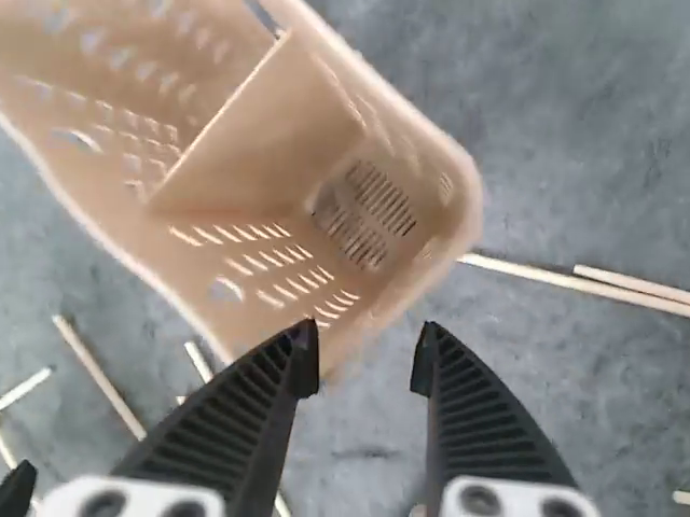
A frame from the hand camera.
How much distance separates the camera from the point at (597, 191)?
24.6 cm
is the point at (45, 467) behind the point at (533, 107) depth-wise
yes
Work out how far the point at (177, 380) is from the camera's viewpoint.
31.3 cm
